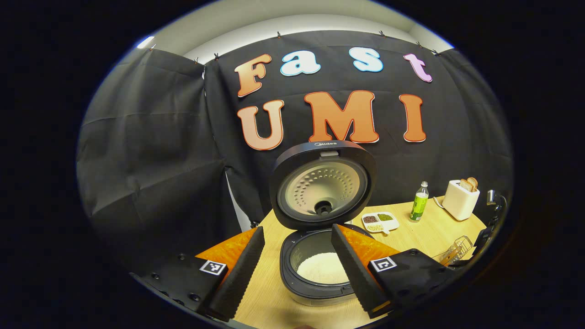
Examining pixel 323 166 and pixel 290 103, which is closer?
pixel 323 166

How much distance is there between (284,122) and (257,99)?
0.24 metres

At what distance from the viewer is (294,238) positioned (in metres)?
0.31

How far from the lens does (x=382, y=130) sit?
1.973 ft

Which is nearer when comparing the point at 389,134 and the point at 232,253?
the point at 232,253

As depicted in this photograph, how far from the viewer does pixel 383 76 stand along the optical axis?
1.702 feet

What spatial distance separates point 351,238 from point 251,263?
0.09 meters

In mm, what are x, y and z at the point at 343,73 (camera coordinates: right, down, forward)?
(268, -551, 586)

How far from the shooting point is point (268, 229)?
23.65 inches

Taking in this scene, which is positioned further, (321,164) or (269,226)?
(269,226)

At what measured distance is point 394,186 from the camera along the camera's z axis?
2.061ft

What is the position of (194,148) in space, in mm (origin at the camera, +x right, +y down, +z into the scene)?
(-594, -117, 736)

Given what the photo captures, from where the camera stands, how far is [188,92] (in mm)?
684

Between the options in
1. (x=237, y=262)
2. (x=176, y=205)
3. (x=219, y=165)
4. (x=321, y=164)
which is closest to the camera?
(x=237, y=262)

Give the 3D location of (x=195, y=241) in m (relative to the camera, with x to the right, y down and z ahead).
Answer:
(-0.566, 0.508, 0.602)

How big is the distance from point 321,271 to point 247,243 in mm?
307

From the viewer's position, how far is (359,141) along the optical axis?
64.6cm

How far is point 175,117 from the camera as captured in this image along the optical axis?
59.1 centimetres

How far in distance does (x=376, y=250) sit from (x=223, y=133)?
1.05m

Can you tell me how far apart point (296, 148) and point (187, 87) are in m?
1.01

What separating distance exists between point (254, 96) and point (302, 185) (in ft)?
2.46

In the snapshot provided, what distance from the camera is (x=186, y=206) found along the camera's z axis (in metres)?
0.60

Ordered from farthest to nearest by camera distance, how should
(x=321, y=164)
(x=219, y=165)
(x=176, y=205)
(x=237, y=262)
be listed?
1. (x=219, y=165)
2. (x=176, y=205)
3. (x=321, y=164)
4. (x=237, y=262)
